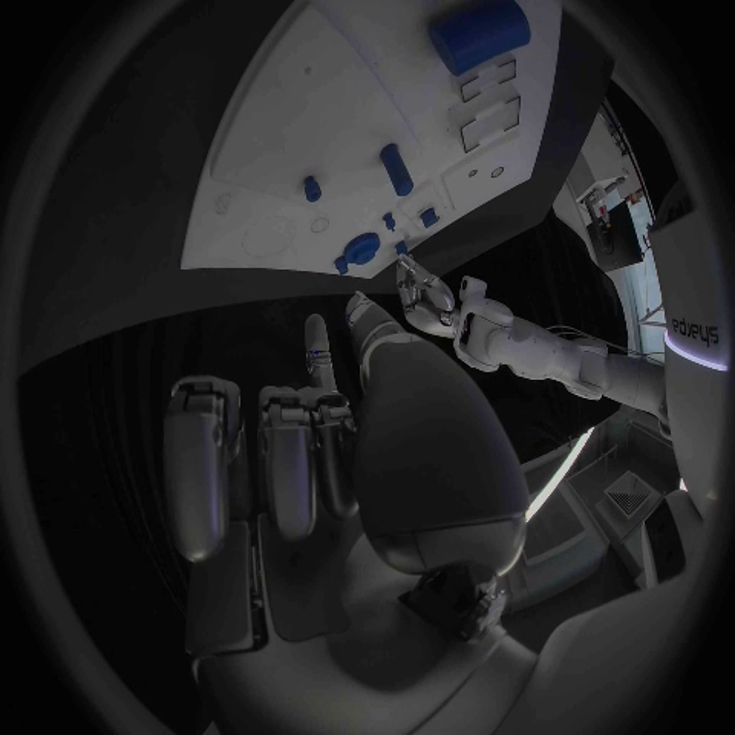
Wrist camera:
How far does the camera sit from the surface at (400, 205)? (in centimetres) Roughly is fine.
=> About 24 centimetres
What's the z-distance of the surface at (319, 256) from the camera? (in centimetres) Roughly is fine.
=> About 29 centimetres
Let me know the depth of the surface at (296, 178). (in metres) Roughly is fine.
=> About 0.13 metres
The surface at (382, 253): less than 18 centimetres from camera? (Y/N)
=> N
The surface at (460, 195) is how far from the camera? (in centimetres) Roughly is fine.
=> About 25 centimetres
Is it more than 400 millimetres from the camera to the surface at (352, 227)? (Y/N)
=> N
